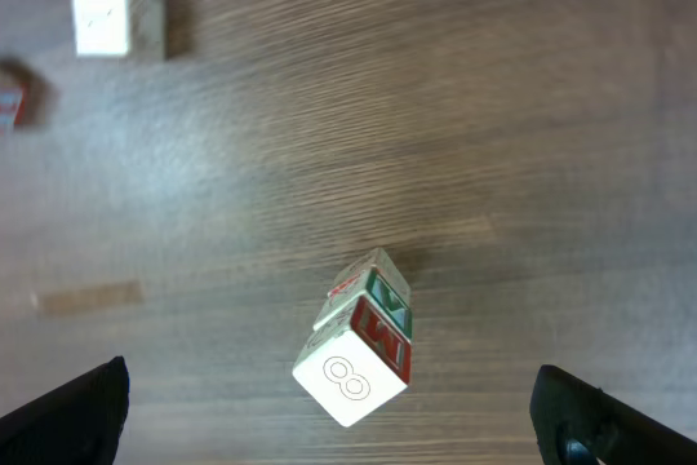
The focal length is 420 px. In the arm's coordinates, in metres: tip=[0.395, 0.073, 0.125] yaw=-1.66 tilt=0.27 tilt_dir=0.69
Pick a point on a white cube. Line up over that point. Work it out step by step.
White cube: at (353, 367)
Going straight down, the gripper lands at: (379, 238)
Gap right in the picture ≈ -0.001 m
Gap up in the picture ≈ -0.024 m
Picture right, in the arm's axes = (cos(yaw), sin(yaw)) = (cos(-1.66), sin(-1.66)) = (-0.089, -0.996)
Picture up, in the arm's axes = (-sin(yaw), cos(yaw)) = (0.996, -0.089)
Move = gap right × picture right + gap up × picture up = -0.001 × (-0.089, -0.996) + (-0.024) × (0.996, -0.089) = (-0.024, 0.003) m
Target = tip + move = (0.395, 0.073) + (-0.024, 0.003) = (0.371, 0.076) m
Length of the move = √((-0.024)² + 0.003²) = 0.024 m
Lined up before the move (within 0.02 m)? 0.024 ≥ 0.02, so no
